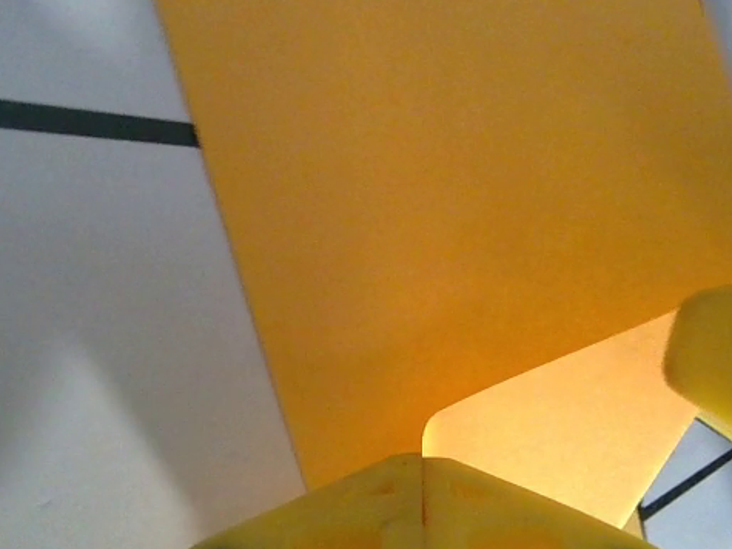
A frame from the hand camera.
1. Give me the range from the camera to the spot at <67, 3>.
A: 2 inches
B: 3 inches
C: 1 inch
B
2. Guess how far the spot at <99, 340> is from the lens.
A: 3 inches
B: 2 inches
A
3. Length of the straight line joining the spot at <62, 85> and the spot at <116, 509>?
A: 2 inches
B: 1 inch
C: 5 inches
A
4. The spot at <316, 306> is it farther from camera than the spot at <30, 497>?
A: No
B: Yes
B
